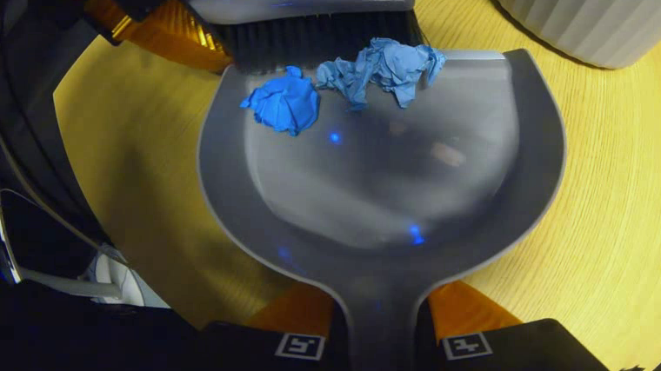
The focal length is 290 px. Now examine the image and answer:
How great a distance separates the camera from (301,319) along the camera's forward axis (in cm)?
10.1

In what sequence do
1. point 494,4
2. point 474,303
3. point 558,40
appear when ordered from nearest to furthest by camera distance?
point 474,303 < point 558,40 < point 494,4

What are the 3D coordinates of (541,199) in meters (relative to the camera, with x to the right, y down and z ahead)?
(0.105, 0.013, 0.112)

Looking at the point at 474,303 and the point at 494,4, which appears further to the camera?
the point at 494,4

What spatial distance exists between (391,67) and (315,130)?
0.070 m

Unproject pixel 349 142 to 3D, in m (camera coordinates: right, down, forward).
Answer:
(0.012, -0.031, 0.179)

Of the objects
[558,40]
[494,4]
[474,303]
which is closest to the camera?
[474,303]

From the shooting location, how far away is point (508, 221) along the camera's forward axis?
124 mm

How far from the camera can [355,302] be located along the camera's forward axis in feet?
0.381

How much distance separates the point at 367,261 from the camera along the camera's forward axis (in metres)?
0.149

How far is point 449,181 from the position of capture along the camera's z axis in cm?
15.9

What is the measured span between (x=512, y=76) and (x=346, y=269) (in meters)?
0.181

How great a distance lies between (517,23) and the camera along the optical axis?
0.599 ft

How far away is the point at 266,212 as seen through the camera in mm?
177

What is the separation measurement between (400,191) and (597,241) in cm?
15.8

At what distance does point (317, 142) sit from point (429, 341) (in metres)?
0.147

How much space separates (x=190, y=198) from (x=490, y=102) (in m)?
0.250

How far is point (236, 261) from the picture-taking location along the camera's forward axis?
0.200 meters

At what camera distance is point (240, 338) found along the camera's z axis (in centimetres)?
7.8

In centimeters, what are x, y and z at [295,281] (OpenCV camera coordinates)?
(-2.7, 7.7, 18.6)

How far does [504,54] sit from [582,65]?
10.7cm

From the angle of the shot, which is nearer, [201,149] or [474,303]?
[474,303]

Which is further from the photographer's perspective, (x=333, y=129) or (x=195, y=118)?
(x=195, y=118)
